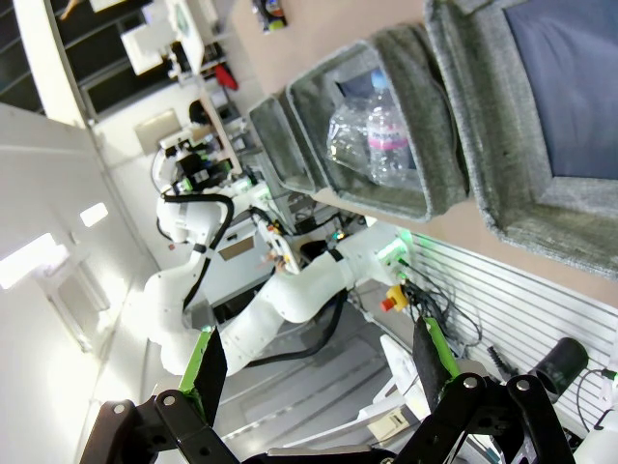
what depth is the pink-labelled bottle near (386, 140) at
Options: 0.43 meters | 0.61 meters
0.43 meters
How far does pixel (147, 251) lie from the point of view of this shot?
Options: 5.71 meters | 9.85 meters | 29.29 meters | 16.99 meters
5.71 meters
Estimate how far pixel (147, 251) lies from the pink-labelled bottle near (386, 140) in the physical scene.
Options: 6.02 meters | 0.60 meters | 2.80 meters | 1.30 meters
6.02 meters
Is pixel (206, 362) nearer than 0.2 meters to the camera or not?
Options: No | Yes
Yes
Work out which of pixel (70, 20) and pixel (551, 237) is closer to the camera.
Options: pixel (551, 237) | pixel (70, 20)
pixel (551, 237)
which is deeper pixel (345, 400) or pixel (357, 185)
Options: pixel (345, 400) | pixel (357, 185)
pixel (345, 400)
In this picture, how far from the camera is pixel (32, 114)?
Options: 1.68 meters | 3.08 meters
3.08 meters
